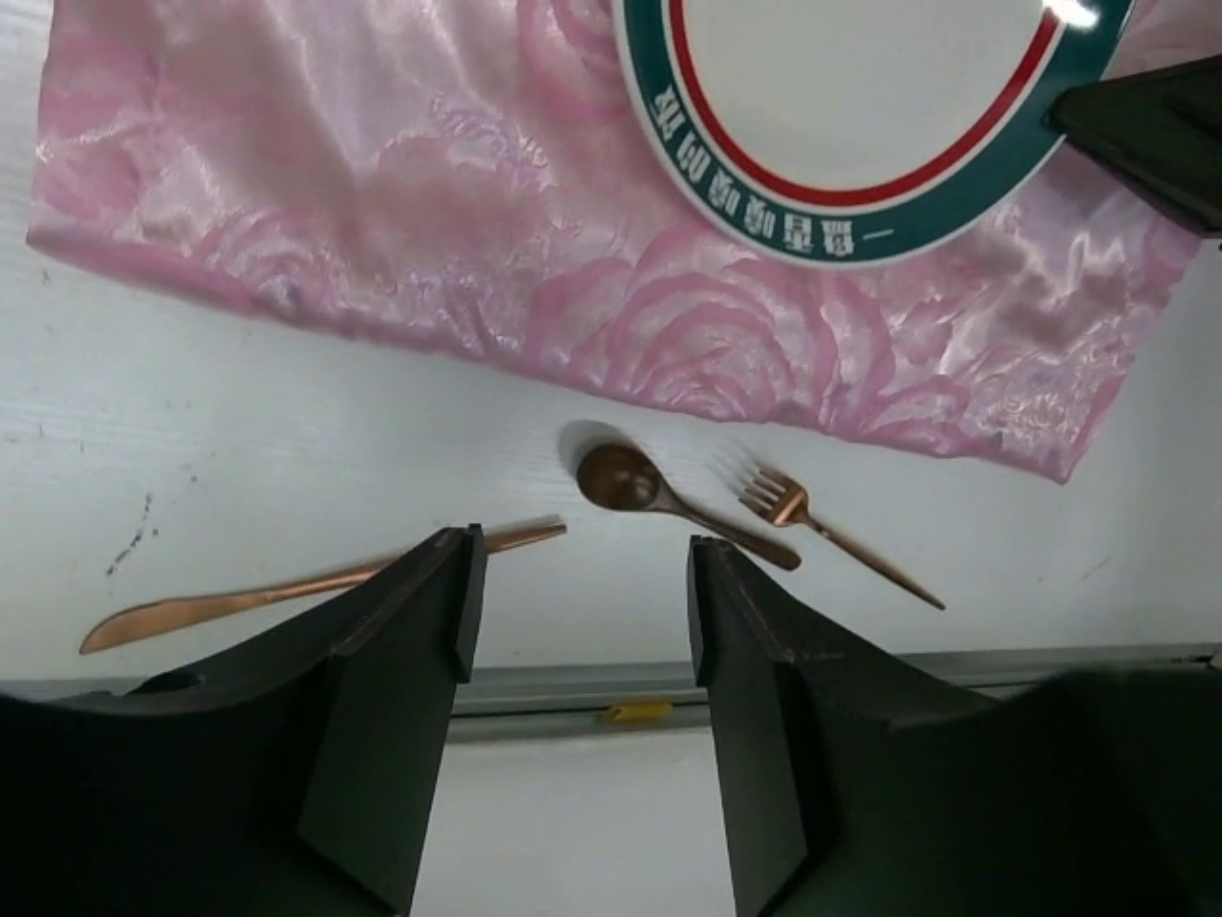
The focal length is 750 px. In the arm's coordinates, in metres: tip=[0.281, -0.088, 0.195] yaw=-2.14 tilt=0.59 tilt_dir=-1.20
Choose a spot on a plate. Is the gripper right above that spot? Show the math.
Plate: at (842, 132)
Spot straight below the gripper: (439, 342)
Gap right in the image: about 0.168 m
Gap up in the image: about 0.078 m
Image right, in the arm's axes = (cos(yaw), sin(yaw)) = (cos(-2.14), sin(-2.14)) = (-0.539, -0.842)
Image up, in the arm's axes = (-sin(yaw), cos(yaw)) = (0.842, -0.539)
Move = gap right * image right + gap up * image up = 0.168 * (-0.539, -0.842) + 0.078 * (0.842, -0.539) = (-0.025, -0.183) m
Goal = tip + move = (0.281, -0.088) + (-0.025, -0.183) = (0.256, -0.271) m
Length of the move = sqrt((-0.025)^2 + (-0.183)^2) = 0.185 m
Lined up (within 0.02 m)? 0.185 >= 0.02, so no
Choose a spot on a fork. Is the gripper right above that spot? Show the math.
Fork: at (770, 495)
Spot straight below the gripper: (439, 342)
Gap right in the image: about 0.170 m
Gap up in the image: about -0.103 m
Image right, in the arm's axes = (cos(yaw), sin(yaw)) = (cos(-2.14), sin(-2.14)) = (-0.539, -0.842)
Image up, in the arm's axes = (-sin(yaw), cos(yaw)) = (0.842, -0.539)
Move = gap right * image right + gap up * image up = 0.170 * (-0.539, -0.842) + (-0.103) * (0.842, -0.539) = (-0.178, -0.088) m
Goal = tip + move = (0.281, -0.088) + (-0.178, -0.088) = (0.103, -0.176) m
Length of the move = sqrt((-0.178)^2 + (-0.088)^2) = 0.199 m
Lined up (within 0.02 m)? 0.199 >= 0.02, so no
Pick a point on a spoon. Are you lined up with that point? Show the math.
Spoon: at (617, 476)
Spot straight below the gripper: (439, 342)
Gap right in the image: about 0.076 m
Gap up in the image: about -0.071 m
Image right, in the arm's axes = (cos(yaw), sin(yaw)) = (cos(-2.14), sin(-2.14)) = (-0.539, -0.842)
Image up, in the arm's axes = (-sin(yaw), cos(yaw)) = (0.842, -0.539)
Move = gap right * image right + gap up * image up = 0.076 * (-0.539, -0.842) + (-0.071) * (0.842, -0.539) = (-0.101, -0.026) m
Goal = tip + move = (0.281, -0.088) + (-0.101, -0.026) = (0.180, -0.114) m
Length of the move = sqrt((-0.101)^2 + (-0.026)^2) = 0.104 m
Lined up (within 0.02 m)? 0.104 >= 0.02, so no
